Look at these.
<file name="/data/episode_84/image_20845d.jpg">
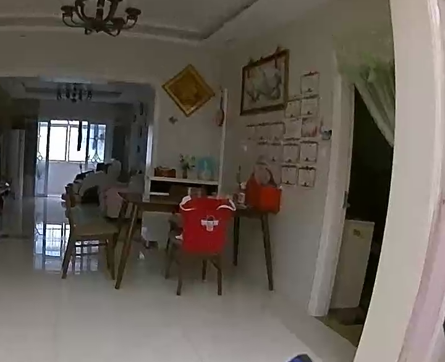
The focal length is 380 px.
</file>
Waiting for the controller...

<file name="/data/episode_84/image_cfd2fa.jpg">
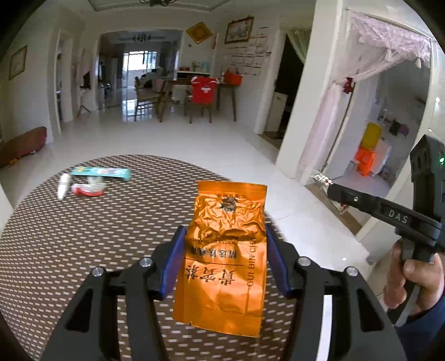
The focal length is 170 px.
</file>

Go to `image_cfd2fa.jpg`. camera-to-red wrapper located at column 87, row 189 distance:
23 cm
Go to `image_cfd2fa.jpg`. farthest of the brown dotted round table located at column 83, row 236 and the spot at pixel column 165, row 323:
the brown dotted round table located at column 83, row 236
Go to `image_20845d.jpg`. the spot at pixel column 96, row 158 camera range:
529 cm
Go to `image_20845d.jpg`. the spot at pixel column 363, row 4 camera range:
268 cm
